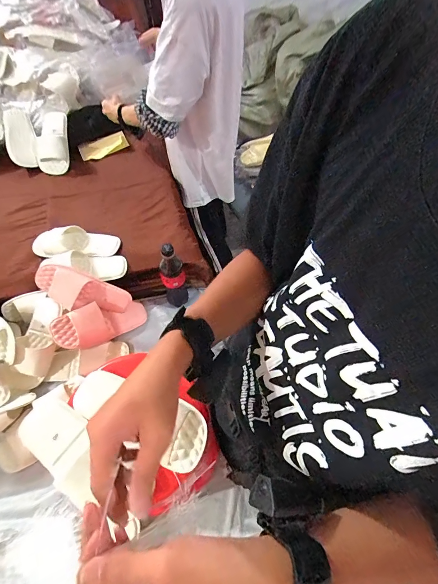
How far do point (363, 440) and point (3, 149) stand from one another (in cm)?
128.0

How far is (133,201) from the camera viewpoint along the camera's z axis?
0.984 m

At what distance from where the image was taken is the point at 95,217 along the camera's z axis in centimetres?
94.2

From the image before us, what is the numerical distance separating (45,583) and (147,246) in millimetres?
773

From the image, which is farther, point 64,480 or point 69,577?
point 69,577

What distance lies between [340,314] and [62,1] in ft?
5.370

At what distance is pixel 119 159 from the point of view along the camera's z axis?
113.5 cm

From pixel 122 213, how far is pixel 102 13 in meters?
1.150

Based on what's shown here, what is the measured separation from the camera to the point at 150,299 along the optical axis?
0.922 m

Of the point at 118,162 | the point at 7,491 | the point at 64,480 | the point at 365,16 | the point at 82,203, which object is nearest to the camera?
the point at 365,16

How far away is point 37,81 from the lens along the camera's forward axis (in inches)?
43.38

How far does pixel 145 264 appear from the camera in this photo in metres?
0.888

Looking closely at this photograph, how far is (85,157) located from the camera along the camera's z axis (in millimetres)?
1113

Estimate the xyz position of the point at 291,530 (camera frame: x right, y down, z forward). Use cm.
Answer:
(6.3, 20.7, 27.4)

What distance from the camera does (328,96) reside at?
266 millimetres

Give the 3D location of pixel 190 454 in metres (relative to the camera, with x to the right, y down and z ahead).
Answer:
(-0.044, 0.255, 0.496)

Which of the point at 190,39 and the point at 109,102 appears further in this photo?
the point at 109,102

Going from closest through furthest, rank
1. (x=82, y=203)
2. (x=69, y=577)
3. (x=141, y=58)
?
(x=69, y=577) < (x=82, y=203) < (x=141, y=58)

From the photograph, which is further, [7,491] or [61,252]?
[61,252]

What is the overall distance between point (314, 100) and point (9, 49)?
1441 millimetres

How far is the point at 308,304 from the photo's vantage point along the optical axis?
315 millimetres

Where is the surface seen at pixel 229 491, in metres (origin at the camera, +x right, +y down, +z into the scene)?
(0.023, 0.435, 0.692)

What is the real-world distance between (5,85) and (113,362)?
1.206 m
